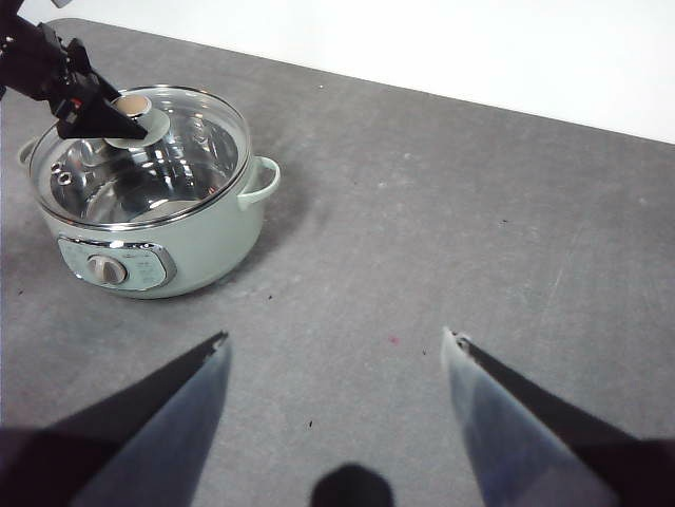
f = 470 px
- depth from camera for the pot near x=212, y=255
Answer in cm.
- roughly 52.5 cm
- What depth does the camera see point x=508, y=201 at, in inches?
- roughly 27.1 in
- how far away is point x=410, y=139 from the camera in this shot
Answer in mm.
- roughly 777 mm
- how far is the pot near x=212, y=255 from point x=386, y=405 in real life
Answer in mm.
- roughly 246 mm
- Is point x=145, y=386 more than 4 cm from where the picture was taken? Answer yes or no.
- yes
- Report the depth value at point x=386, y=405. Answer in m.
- roughly 0.490 m
